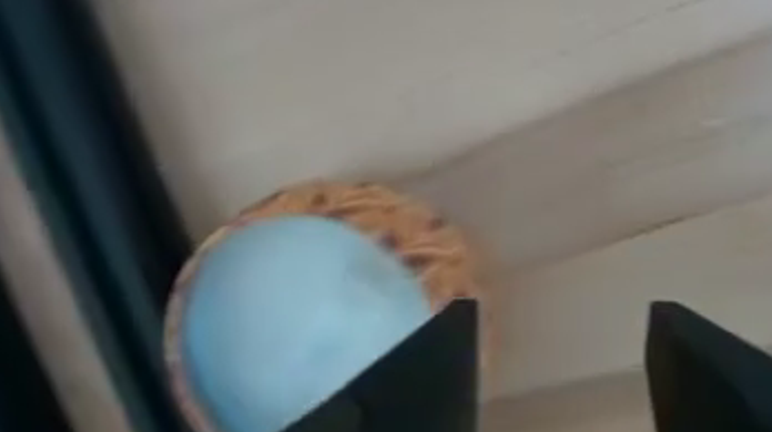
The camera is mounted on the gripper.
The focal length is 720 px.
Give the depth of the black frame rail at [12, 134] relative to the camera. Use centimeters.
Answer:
16.6 cm, roughly.
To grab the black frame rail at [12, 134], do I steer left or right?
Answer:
I'm going with left.
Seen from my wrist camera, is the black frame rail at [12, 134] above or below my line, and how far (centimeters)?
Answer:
1.5 cm up in the wrist view.
